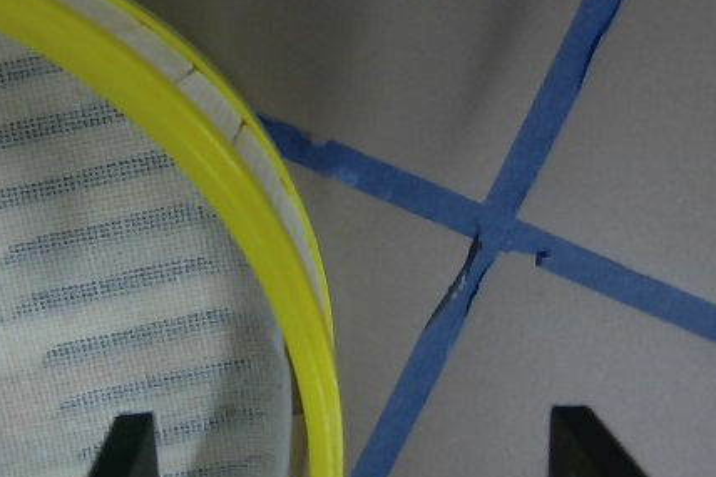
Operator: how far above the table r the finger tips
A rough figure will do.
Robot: The drop is 2 in.
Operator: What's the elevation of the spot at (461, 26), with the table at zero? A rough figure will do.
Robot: It's 0 in up.
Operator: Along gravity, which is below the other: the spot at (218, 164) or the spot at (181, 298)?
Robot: The spot at (181, 298) is lower.
